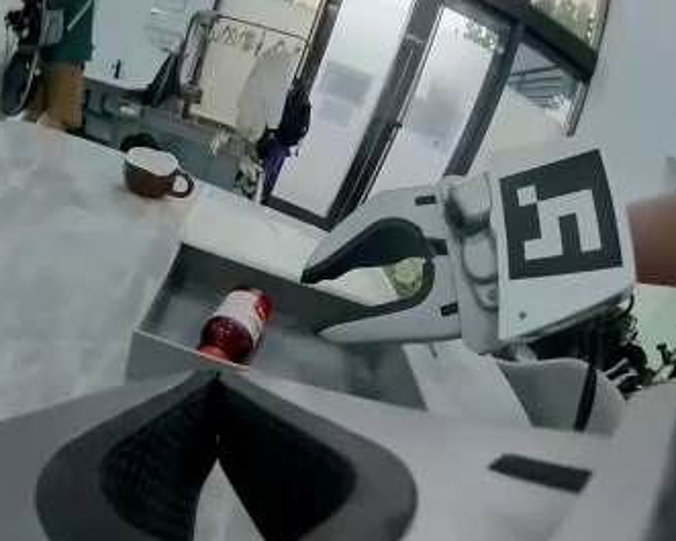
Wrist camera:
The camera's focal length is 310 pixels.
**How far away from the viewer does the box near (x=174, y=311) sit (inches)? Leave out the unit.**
10.4

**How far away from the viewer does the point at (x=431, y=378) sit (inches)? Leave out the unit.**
16.5

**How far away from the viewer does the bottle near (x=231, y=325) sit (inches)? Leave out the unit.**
9.2

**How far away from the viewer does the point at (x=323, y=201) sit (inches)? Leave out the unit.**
116.2

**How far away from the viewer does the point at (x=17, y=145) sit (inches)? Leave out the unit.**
13.4

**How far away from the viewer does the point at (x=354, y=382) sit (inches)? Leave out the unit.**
12.7

